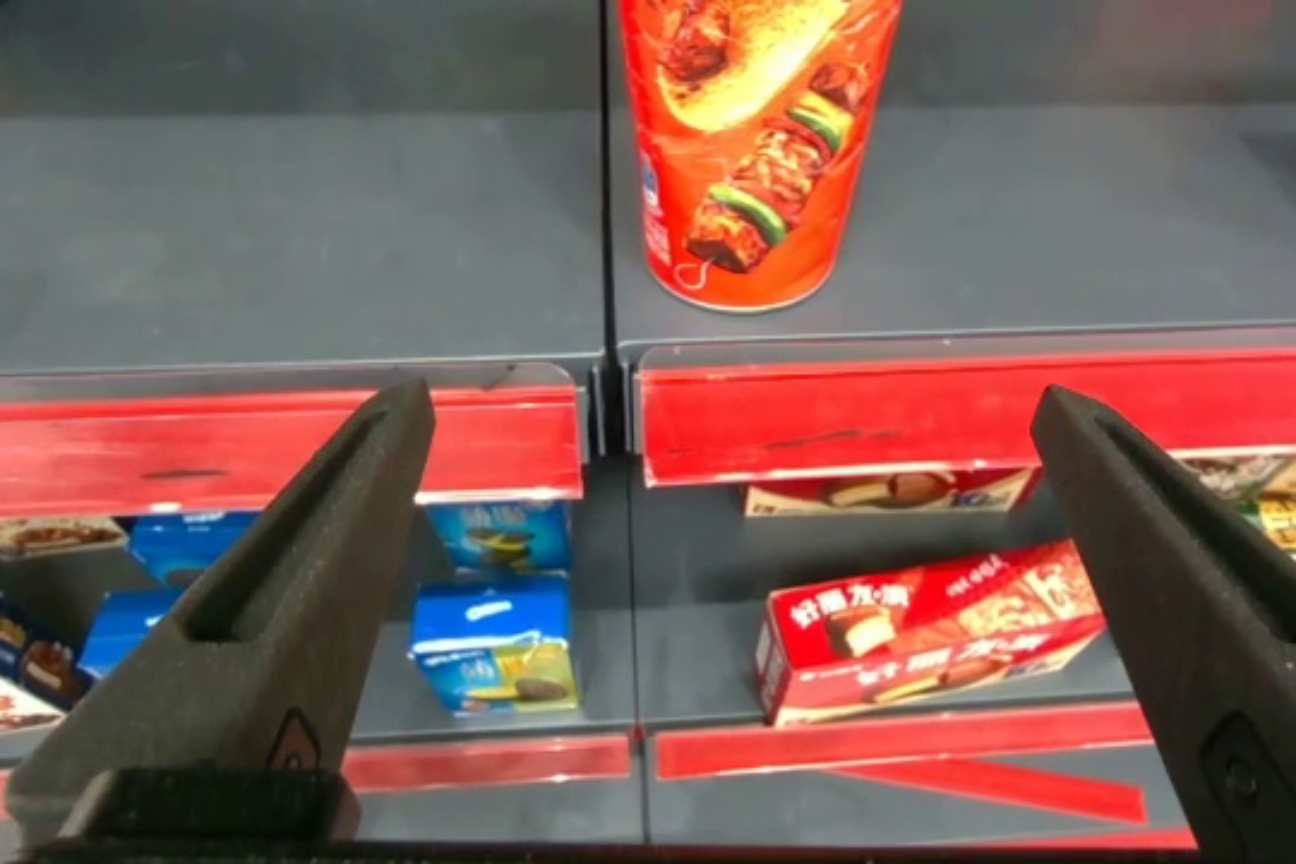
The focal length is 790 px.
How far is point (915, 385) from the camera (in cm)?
23.8
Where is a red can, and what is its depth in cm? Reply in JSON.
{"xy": [752, 70], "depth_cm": 18.4}
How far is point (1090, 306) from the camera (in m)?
0.246
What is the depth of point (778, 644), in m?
0.450
